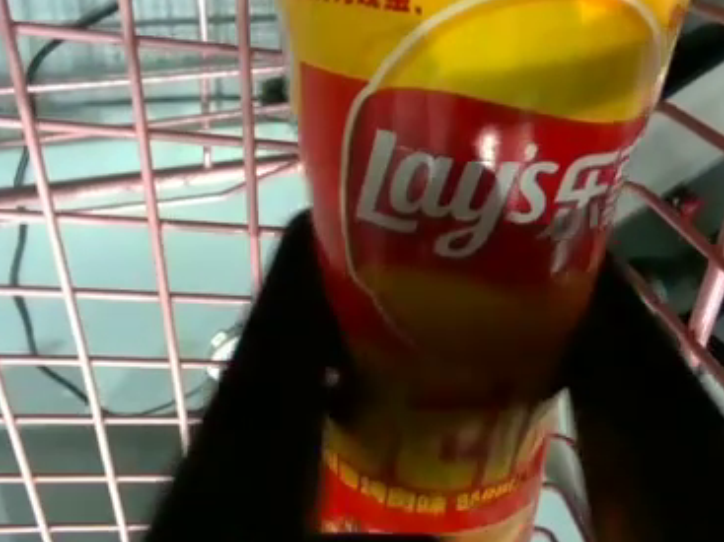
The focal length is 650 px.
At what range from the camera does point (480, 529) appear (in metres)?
0.111

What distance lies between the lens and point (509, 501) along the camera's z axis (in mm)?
109

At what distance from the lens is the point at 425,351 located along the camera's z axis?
0.088 m

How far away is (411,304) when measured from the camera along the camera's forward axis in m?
0.085

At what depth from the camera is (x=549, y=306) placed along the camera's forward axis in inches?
3.35

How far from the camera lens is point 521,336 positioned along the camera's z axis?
0.086m

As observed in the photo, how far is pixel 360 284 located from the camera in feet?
0.283

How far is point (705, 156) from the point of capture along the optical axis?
0.615m
